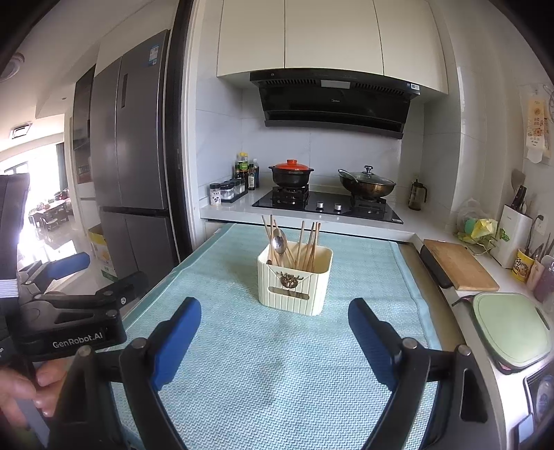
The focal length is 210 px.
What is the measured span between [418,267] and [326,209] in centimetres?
51.7

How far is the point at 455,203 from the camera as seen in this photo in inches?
29.06

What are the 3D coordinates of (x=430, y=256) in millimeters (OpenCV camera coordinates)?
(553, 59, 598)

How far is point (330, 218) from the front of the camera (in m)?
0.906

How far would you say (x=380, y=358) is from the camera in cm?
7.6

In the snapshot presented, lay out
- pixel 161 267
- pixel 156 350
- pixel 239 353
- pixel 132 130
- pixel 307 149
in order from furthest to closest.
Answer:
pixel 307 149 > pixel 161 267 > pixel 132 130 > pixel 239 353 > pixel 156 350

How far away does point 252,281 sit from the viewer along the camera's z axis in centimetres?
60.2

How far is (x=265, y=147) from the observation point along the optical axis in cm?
136.5

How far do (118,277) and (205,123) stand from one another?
147.0 centimetres

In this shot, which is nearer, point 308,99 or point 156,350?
point 156,350

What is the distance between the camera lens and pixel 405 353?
0.068m

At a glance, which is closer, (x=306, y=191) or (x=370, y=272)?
(x=370, y=272)

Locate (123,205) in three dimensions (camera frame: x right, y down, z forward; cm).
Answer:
(-97.0, -21.7, 110.9)

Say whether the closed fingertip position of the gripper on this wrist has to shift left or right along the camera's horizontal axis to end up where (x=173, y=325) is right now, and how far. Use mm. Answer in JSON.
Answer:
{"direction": "left", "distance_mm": 50}

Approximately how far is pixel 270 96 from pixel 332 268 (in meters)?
1.028

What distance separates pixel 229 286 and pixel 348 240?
522 mm

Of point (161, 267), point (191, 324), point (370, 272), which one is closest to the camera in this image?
point (191, 324)

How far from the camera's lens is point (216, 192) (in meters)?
1.028

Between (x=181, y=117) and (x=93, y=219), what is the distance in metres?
1.919

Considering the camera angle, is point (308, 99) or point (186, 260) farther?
point (308, 99)

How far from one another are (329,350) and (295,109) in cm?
122.5

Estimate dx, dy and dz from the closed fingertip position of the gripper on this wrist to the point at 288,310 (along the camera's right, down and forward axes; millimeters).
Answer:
(34, 133, 359)

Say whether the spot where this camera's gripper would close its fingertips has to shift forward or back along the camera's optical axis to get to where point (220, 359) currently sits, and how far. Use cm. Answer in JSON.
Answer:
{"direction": "forward", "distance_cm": 23.1}

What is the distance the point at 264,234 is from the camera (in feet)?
2.902

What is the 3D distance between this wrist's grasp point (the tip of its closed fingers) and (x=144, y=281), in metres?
0.103

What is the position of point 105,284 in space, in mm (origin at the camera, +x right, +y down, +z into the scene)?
(-1803, 477, 1717)

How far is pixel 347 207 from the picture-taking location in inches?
41.26
